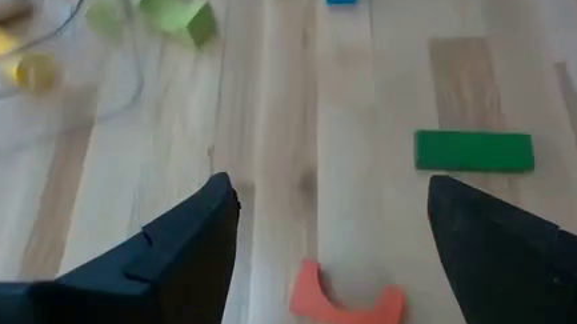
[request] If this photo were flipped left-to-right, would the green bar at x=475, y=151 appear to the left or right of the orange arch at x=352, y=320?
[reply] left
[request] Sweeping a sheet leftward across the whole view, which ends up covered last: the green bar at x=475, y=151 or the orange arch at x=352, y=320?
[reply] the orange arch
